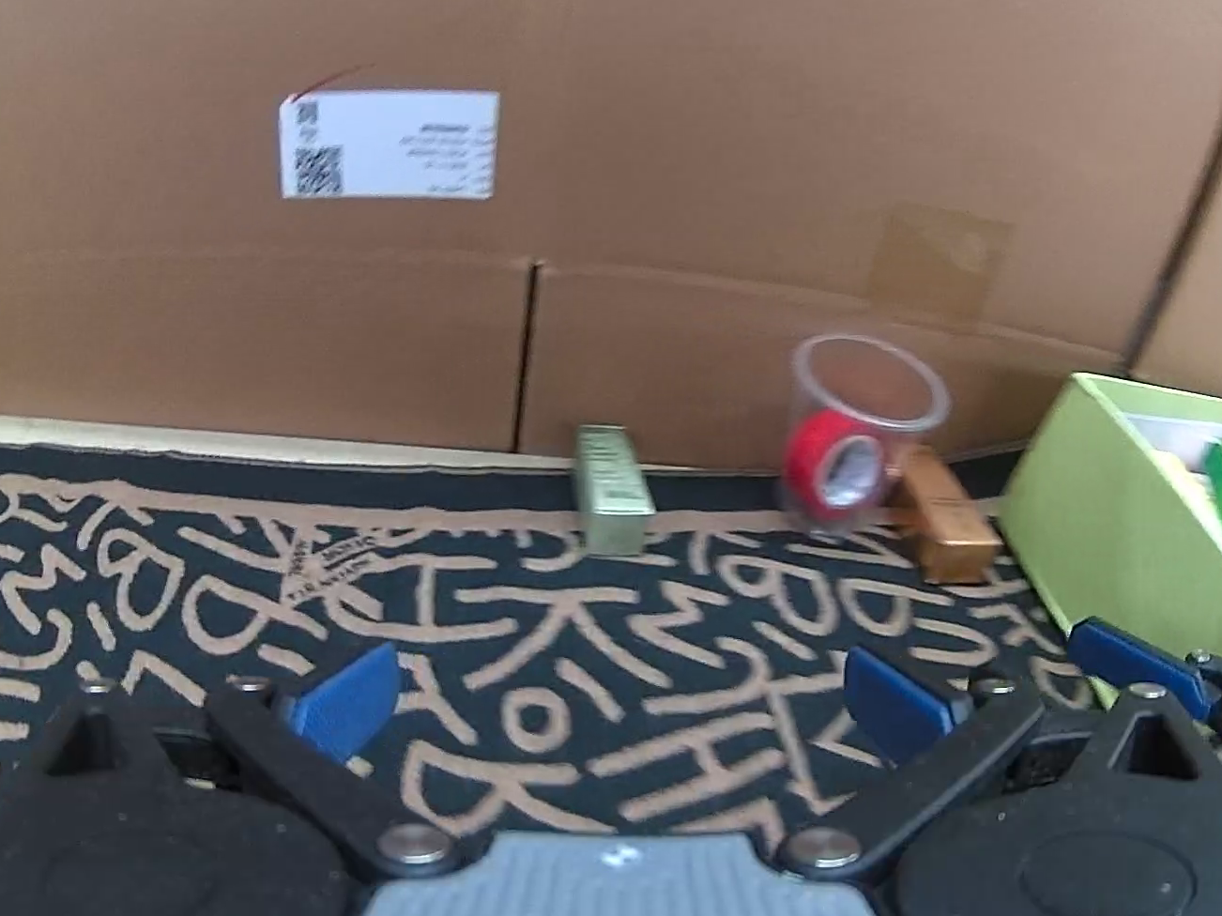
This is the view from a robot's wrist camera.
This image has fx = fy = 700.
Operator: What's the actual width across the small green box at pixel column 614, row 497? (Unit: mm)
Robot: about 27 millimeters
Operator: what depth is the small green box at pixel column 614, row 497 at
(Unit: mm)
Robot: about 263 millimeters
